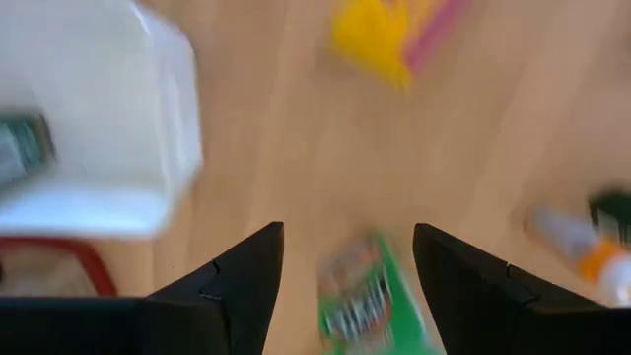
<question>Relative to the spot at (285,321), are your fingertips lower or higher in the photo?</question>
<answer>higher</answer>
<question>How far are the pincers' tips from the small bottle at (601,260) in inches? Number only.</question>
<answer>8.5</answer>
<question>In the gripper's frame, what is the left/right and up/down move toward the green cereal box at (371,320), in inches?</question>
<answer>right 1.0, down 4.2</answer>
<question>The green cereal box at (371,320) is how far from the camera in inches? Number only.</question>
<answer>8.5</answer>
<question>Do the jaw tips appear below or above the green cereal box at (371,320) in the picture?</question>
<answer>above</answer>
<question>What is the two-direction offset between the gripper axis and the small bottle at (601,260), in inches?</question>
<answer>right 7.2, down 2.7</answer>
